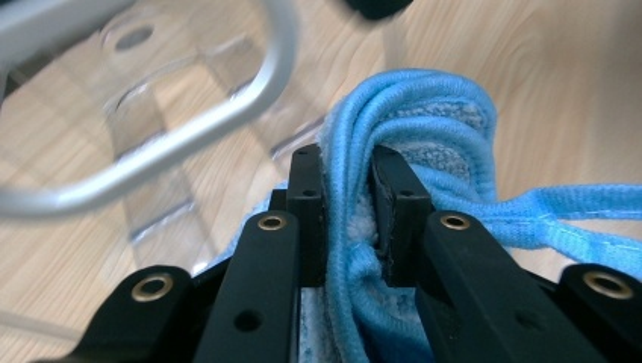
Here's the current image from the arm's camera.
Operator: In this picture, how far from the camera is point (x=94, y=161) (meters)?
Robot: 0.25 meters.
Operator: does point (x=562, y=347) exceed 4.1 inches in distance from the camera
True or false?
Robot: False.
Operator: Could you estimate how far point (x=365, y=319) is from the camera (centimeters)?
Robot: 8 centimeters.
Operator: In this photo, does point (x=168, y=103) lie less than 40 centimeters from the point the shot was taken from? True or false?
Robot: True.
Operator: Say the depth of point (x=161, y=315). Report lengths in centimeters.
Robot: 5 centimeters.
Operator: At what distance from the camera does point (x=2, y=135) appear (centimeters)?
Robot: 31 centimeters.
